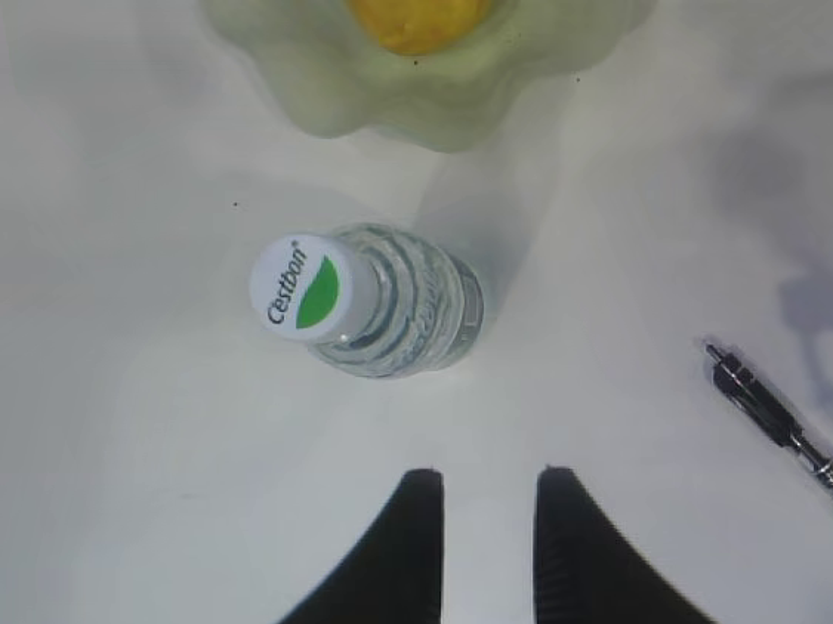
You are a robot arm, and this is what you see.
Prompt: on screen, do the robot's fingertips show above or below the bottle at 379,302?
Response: Below.

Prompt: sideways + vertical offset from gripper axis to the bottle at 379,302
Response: 0.032 m to the left; 0.001 m up.

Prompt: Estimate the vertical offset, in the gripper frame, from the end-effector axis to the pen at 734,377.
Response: 0.071 m down.

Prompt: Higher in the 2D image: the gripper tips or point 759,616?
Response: The gripper tips.

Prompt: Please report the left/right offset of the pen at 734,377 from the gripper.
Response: 0.119 m to the right.

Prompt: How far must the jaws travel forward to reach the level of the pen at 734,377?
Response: 0.213 m.

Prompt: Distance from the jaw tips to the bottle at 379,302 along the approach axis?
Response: 0.110 m.

